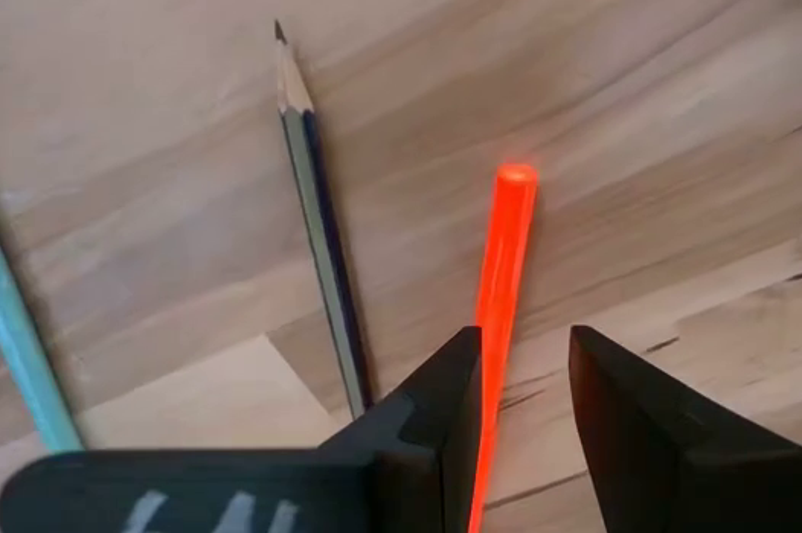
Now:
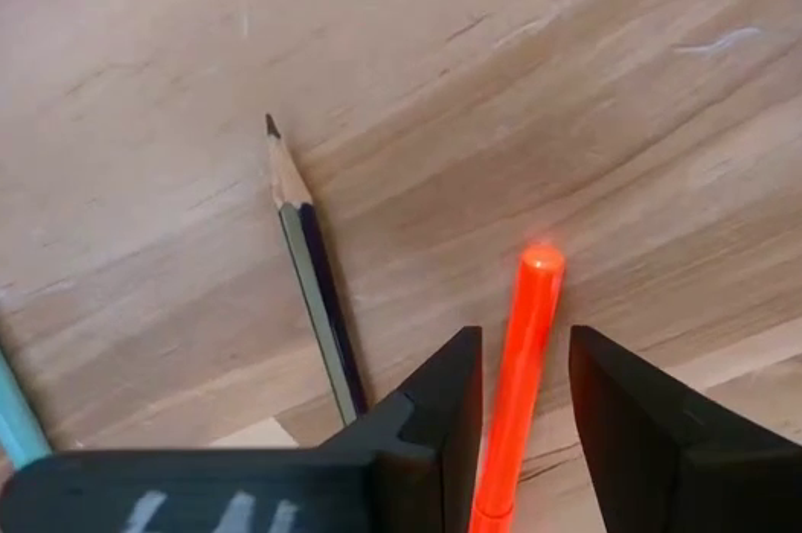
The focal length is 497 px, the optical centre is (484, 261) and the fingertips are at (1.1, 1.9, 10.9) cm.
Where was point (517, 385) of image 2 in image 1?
[498, 303]
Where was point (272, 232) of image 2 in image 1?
[274, 141]
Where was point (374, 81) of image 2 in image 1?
out of view
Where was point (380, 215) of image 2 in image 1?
[377, 128]
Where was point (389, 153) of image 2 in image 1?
[389, 66]
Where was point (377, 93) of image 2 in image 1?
[380, 6]
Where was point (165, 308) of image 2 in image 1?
[165, 219]
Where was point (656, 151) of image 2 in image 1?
[637, 76]
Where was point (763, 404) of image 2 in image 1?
[731, 337]
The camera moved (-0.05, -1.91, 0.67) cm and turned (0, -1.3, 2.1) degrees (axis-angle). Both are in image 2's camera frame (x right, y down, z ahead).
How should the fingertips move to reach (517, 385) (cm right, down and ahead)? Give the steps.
In image 1: (498, 303)
Lens distortion: small
With the camera's turn undone = (498, 303) rotated by (0, 1.3, -2.1) degrees = (511, 302)
Shift in y = 302 − 385 = -83 px
Pixels from centre = 302 − 261 = 41 px
Depth = (focal length × move down − pixels from centre × move ahead) / shift = (497 × (-1.91) − 41 × 0.67) / (-83) = (-949.27 − 27.47) / (-83) = -976.74 / (-83) = 11.8 cm
Right of the camera = (x − centre x) × depth / focal length = (517 − 484) × 11.8 / 497 = 0.8 cm
Down from the camera = (y − centre y) × depth / focal length = (385 − 261) × 11.8 / 497 = 2.9 cm
From the fingertips = (right, down, depth) − fingertips = (0.8, 2.9, 11.8) − (1.1, 1.9, 10.9) = (-0.3, 1.0, 0.9) cm
Between the fingers? maybe
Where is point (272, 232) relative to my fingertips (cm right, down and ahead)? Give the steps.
In image 1: (274, 141)
Lens distortion: small
With the camera's turn undone = (274, 141) rotated by (0, 1.3, -2.1) degrees = (283, 150)
Shift in y = 150 − 232 = -82 px
Pixels from centre = 150 − 261 = -111 px
Depth = (focal length × move down − pixels from centre × move ahead) / shift = (497 × (-1.91) − (-111) × 0.67) / (-82) = (-949.27 − (-74.37)) / (-82) = -874.9 / (-82) = 10.7 cm
Right of the camera = (x − centre x) × depth / focal length = (272 − 484) × 10.7 / 497 = -4.6 cm
Down from the camera = (y − centre y) × depth / focal length = (232 − 261) × 10.7 / 497 = -0.6 cm
From the fingertips = (right, down, depth) − fingertips = (-4.6, -0.6, 10.7) − (1.1, 1.9, 10.9) = (-5.7, -2.5, -0.2) cm
Between the fingers? no
